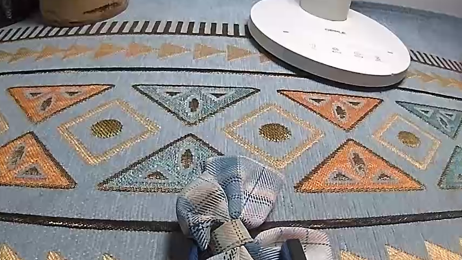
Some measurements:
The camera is 5.1 in above the tabletop.
